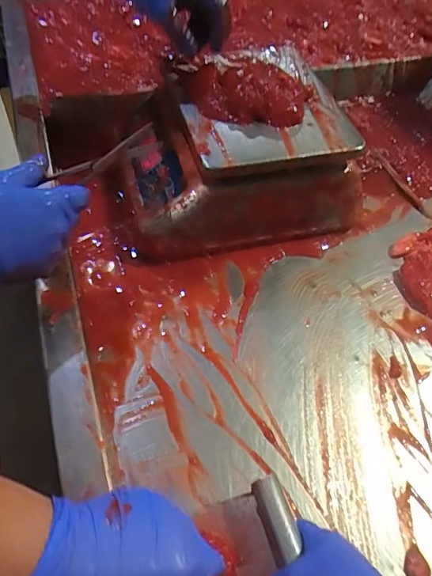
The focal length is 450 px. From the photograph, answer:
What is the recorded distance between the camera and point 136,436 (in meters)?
0.411

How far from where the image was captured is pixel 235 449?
1.341 feet

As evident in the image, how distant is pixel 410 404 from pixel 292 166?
27.1 cm

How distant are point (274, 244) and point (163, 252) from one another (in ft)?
0.462

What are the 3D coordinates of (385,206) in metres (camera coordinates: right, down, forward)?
(0.231, -0.111, 0.615)

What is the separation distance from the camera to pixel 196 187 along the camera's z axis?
0.477 m

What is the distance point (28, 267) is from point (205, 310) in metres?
0.189

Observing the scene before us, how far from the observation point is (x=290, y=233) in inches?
21.58

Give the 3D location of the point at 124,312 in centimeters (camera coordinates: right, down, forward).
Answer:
(-9.8, 2.7, 48.5)

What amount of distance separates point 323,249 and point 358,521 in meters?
0.306

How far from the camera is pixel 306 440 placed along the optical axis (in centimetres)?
42.0

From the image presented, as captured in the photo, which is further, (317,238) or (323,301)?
(317,238)

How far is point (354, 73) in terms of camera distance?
2.287 ft

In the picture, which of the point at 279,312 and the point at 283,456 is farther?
the point at 279,312

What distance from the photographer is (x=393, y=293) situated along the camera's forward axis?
0.532m

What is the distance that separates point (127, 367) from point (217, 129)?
0.268m

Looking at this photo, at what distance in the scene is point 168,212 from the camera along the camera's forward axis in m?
0.487

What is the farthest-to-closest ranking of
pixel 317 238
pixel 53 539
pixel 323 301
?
pixel 317 238, pixel 323 301, pixel 53 539

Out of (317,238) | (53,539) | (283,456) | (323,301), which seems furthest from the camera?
(317,238)

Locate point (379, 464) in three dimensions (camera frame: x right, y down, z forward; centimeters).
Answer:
(15.0, 16.2, 41.4)

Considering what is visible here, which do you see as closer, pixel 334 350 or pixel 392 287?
pixel 334 350

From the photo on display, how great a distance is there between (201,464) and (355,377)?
18.1cm

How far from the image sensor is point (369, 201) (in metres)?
0.614
